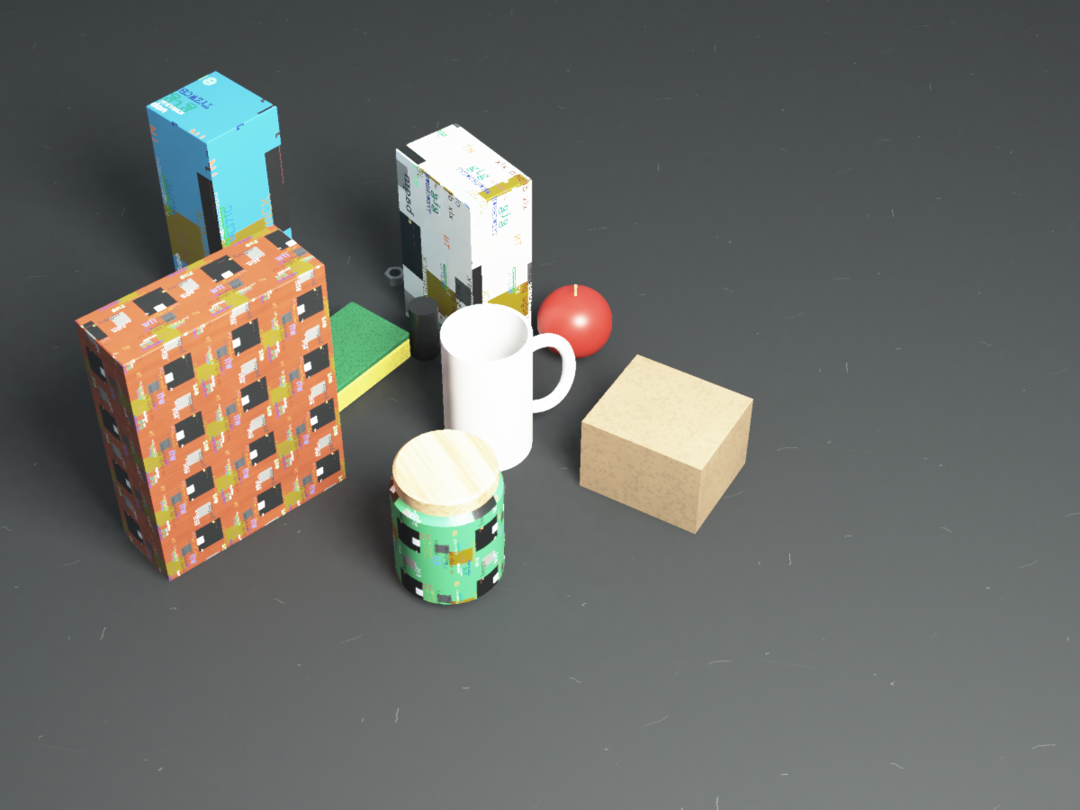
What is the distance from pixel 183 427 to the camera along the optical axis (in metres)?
1.165

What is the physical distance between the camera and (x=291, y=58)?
5.753 feet

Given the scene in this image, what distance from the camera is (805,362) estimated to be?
1.419 meters

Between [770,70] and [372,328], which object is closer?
[372,328]

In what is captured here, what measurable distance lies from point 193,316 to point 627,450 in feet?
1.093

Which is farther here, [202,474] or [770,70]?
[770,70]

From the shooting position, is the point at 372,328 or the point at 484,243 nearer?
the point at 484,243

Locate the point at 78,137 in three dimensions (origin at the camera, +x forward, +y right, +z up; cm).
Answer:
(164.9, -44.4, 25.7)

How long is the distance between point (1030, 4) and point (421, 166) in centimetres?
84.1

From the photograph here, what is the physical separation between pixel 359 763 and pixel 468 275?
401mm

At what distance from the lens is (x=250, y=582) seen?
124.2 centimetres

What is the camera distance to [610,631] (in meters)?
1.211

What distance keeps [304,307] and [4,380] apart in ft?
1.152

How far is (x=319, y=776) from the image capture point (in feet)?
3.679

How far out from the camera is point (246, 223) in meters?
1.375

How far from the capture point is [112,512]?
1291mm

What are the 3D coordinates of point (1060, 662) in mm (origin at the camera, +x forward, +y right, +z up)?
(1193, 362, -179)
